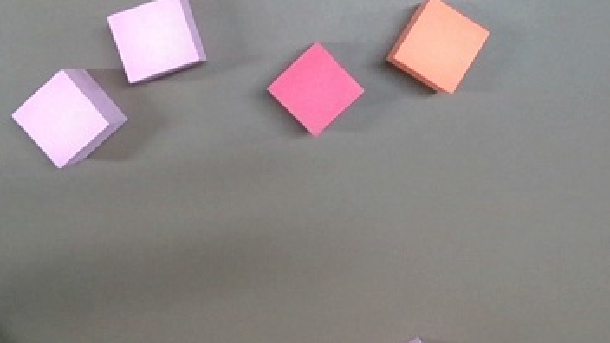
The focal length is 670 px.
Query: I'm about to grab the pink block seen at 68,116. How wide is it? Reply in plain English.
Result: For the pink block seen at 68,116, the width is 71 mm.
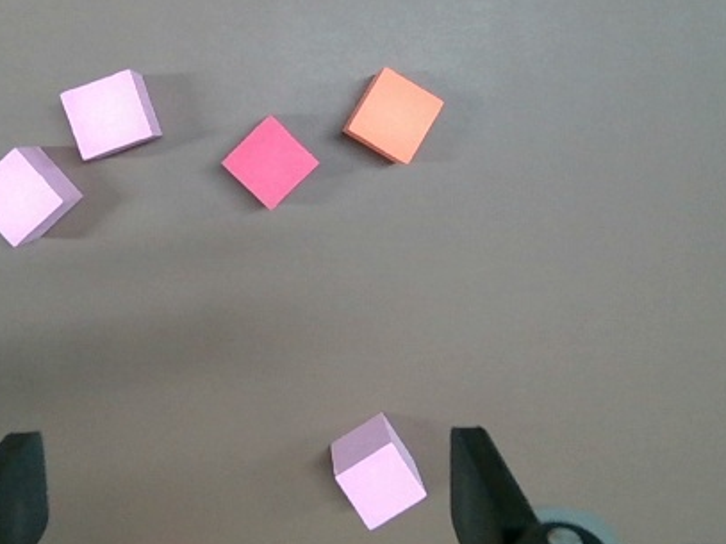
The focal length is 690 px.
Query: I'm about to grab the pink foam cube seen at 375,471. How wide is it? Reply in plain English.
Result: For the pink foam cube seen at 375,471, the width is 65 mm.
